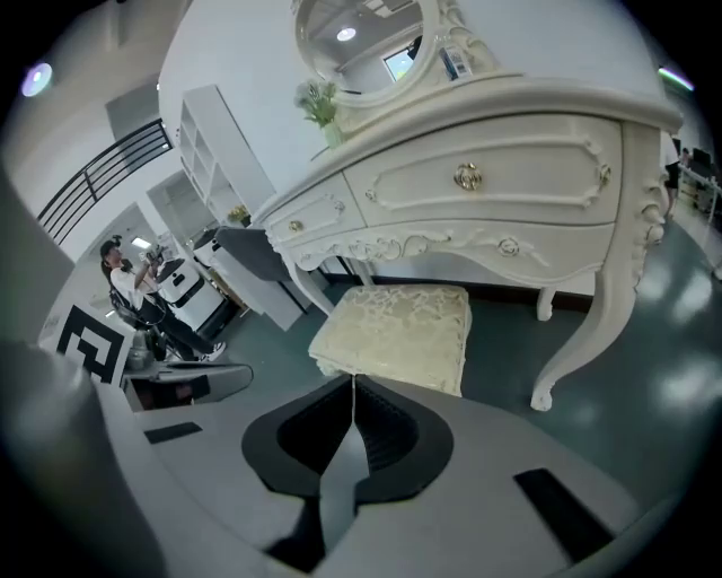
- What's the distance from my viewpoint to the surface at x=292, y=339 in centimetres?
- 118.1 centimetres
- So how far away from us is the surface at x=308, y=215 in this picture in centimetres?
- 38.8 centimetres
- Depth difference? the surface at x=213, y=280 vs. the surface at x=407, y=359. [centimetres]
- 151.8 centimetres
